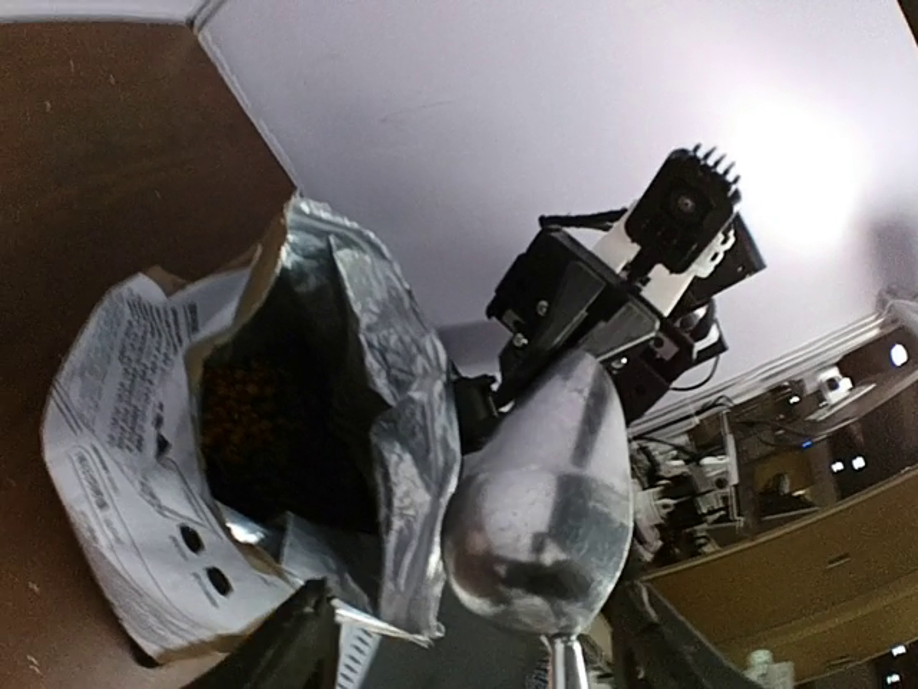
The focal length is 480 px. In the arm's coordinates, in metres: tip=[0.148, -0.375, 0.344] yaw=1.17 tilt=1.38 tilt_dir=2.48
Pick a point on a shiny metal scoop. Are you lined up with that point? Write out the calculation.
Shiny metal scoop: pixel (537, 527)
Going straight down, the gripper lands at: (98, 636)
Error right in the image ≈ 0.007 m
Error up in the image ≈ 0.019 m
Image right, in the arm's axes = (cos(yaw), sin(yaw)) = (cos(1.17), sin(1.17)) = (0.390, 0.921)
Image up, in the arm's axes = (-sin(yaw), cos(yaw)) = (-0.921, 0.390)
Move = error right × image right + error up × image up = 0.007 × (0.390, 0.921) + 0.019 × (-0.921, 0.390) = (-0.015, 0.014) m
New position = tip + move = (0.148, -0.375) + (-0.015, 0.014) = (0.133, -0.361) m
Length of the move = √((-0.015)² + 0.014²) = 0.021 m
Lined up (within 0.02 m)? 0.021 ≥ 0.02, so no
